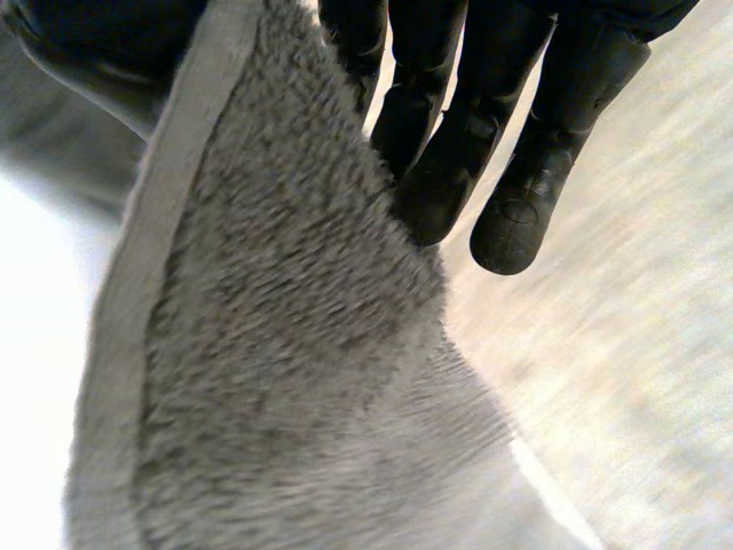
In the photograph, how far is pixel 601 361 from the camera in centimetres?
55.9

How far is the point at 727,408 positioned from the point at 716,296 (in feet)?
0.41

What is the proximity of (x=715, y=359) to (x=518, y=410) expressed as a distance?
9.16 inches

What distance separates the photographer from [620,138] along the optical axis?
55.3cm

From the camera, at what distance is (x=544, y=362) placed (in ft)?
1.95

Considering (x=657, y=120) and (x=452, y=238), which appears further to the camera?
(x=452, y=238)

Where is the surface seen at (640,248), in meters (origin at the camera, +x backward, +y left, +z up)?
(-0.539, -0.335, 0.028)

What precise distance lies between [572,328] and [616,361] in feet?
0.21

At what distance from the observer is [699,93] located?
51.3 cm

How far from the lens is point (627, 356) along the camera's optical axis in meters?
0.55

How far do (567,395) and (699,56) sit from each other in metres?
0.43

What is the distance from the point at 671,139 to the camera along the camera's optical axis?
0.53 meters

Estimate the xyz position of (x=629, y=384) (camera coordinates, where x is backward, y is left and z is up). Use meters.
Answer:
(-0.544, -0.324, -0.137)

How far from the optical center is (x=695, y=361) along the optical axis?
510 millimetres

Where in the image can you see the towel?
(288, 379)

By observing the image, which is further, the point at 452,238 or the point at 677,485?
the point at 452,238

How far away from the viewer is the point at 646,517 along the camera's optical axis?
1.746ft
